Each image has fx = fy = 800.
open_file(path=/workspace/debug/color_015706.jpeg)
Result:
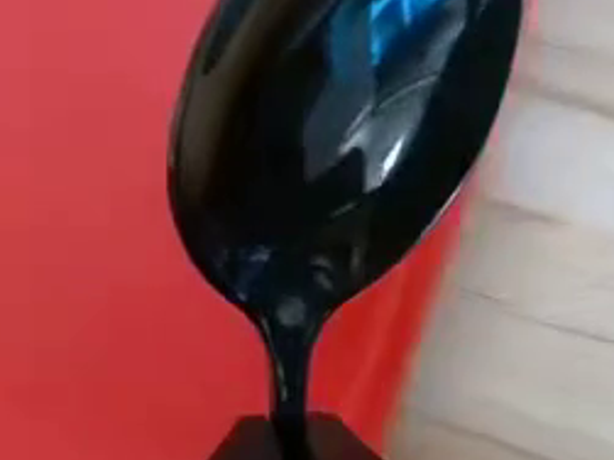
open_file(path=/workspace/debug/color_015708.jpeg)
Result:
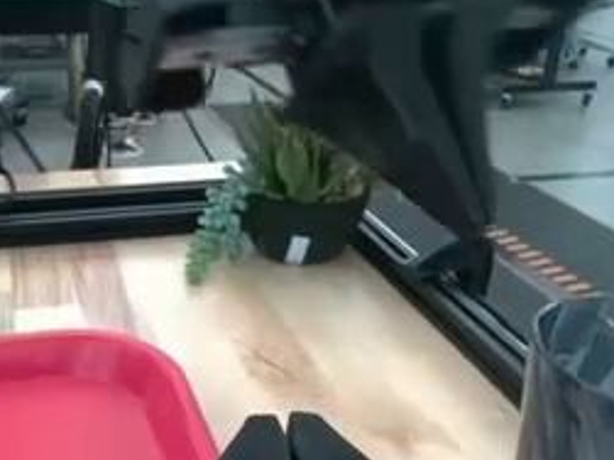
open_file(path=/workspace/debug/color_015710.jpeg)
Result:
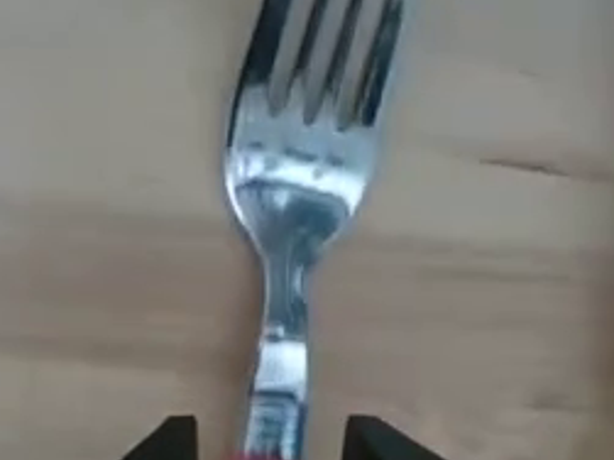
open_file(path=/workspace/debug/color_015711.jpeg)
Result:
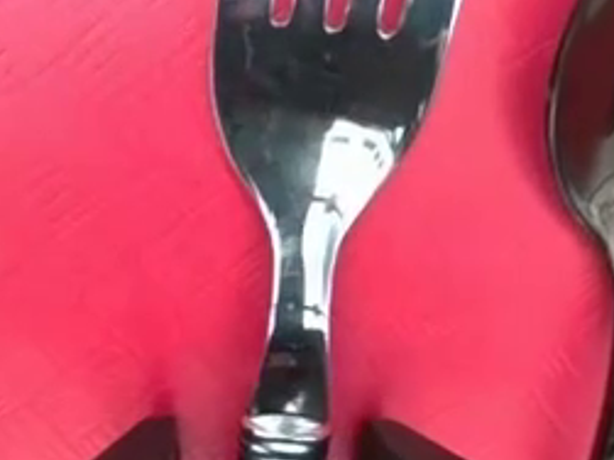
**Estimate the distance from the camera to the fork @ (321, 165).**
Approximately 8.9cm.

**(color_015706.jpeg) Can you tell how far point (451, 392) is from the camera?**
About 18.2cm from the camera.

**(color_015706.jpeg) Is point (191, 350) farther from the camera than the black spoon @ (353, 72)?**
yes

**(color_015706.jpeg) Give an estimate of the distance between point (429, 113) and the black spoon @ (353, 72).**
Around 1.1cm.

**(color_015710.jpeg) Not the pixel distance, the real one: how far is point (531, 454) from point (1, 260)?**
Somewhere around 9.8cm.

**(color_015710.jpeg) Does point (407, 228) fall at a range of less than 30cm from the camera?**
yes

